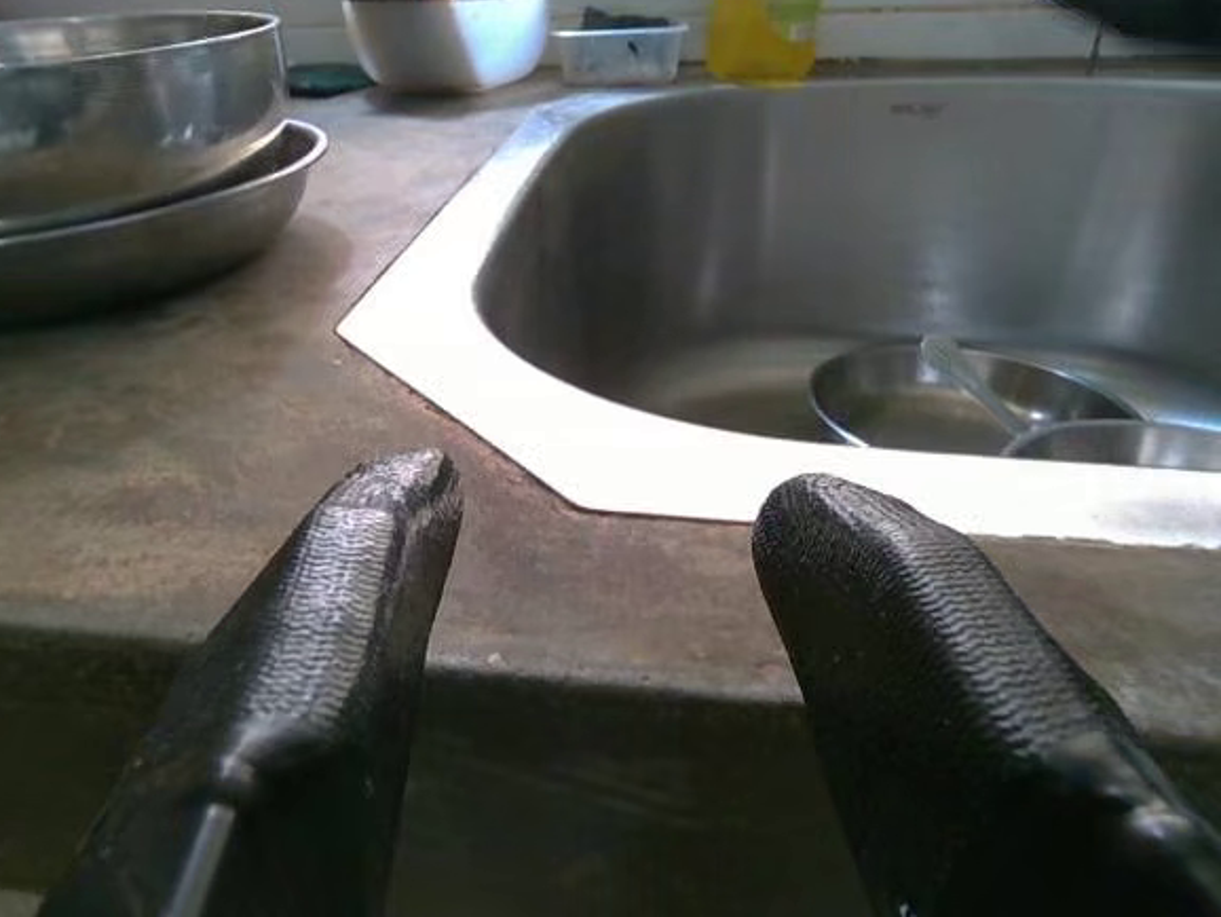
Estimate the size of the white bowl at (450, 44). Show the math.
True span ≈ 12.0 cm
Endpoints: (356, 49), (545, 39)
Span in the image = √((545 − 356)² + (49 − 39)²) = 189 px
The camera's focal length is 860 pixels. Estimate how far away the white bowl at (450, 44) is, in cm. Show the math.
Depth = focal length × true span / span in the image = 860 × 12.0 / 189 = 54.6 cm
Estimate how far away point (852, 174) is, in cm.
55.9
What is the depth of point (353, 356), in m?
0.211
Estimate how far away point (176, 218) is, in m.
0.226
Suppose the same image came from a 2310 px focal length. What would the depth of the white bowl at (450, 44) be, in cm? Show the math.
Depth = focal length × true span / span in the image = 2310 × 12.0 / 189 = 146.7 cm
